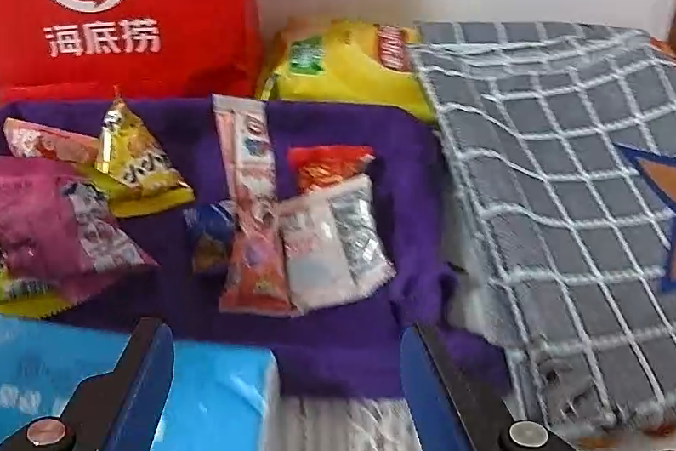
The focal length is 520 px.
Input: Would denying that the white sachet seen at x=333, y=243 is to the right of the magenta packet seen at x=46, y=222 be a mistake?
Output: yes
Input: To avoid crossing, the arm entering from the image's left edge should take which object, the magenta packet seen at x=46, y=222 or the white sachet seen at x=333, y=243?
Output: the magenta packet
